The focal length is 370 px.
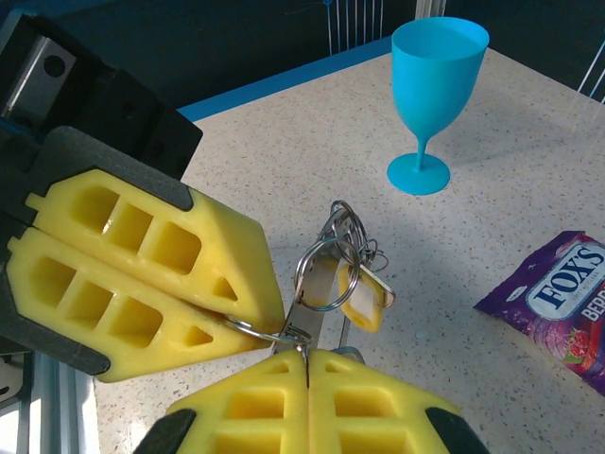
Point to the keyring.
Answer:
(277, 338)

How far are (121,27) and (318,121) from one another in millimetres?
312

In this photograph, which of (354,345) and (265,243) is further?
(354,345)

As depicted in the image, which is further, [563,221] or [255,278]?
[563,221]

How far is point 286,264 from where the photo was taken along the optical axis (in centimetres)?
39.3

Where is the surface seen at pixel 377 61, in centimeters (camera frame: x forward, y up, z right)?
(65.1, 30.0, 13.0)

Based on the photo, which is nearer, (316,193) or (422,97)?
(422,97)

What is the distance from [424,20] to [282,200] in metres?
0.241

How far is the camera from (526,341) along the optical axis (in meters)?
0.314

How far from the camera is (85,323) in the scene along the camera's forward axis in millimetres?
89

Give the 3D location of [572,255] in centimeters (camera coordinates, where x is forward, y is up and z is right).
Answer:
(33.1, -2.3, 24.2)

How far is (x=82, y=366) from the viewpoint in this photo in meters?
0.086

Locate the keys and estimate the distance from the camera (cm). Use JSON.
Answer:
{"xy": [363, 297], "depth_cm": 13.1}

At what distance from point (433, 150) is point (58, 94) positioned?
0.450 metres

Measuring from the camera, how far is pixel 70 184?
8.9 centimetres

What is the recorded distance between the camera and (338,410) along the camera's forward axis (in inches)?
2.84

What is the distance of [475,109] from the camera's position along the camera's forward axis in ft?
1.740

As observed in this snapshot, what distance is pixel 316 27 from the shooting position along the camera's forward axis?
25.72 inches

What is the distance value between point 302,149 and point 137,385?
0.344m
